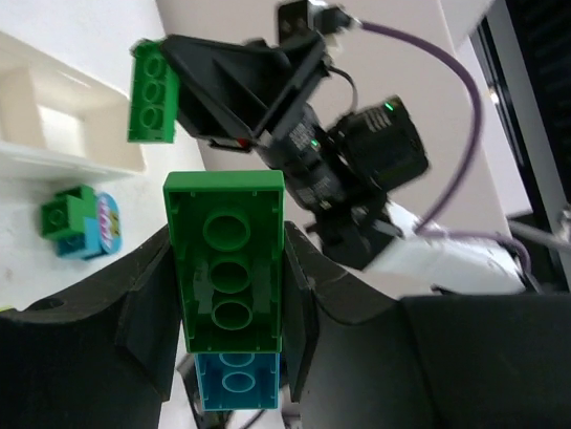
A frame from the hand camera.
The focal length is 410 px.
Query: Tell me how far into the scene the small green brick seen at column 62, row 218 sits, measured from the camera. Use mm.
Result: 353 millimetres from the camera.
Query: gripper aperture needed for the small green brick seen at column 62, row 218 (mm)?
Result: Probably around 37 millimetres.
